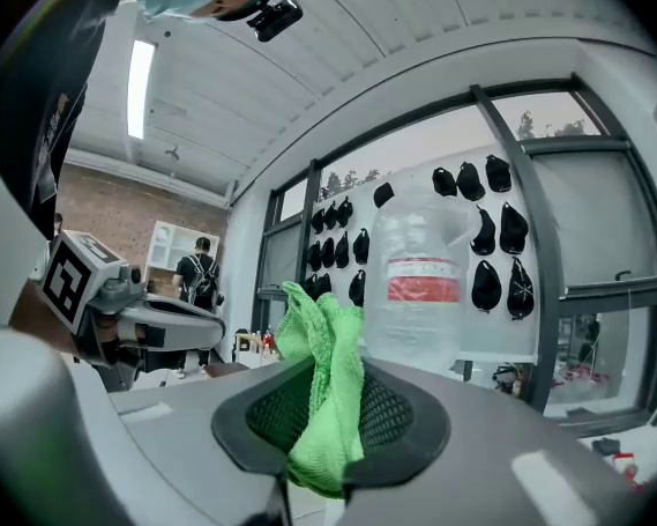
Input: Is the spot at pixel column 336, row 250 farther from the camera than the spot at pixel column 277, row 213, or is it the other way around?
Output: The spot at pixel column 277, row 213
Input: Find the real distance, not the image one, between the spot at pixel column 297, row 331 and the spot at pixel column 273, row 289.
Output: 190 centimetres
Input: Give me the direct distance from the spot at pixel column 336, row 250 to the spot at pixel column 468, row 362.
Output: 114 centimetres
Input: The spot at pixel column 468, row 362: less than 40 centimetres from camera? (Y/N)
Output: N
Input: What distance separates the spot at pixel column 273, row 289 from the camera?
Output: 190 centimetres
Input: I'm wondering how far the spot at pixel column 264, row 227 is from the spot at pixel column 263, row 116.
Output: 140 centimetres
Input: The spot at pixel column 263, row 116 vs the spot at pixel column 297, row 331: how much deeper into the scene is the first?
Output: 145 centimetres
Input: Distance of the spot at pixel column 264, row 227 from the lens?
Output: 237 centimetres
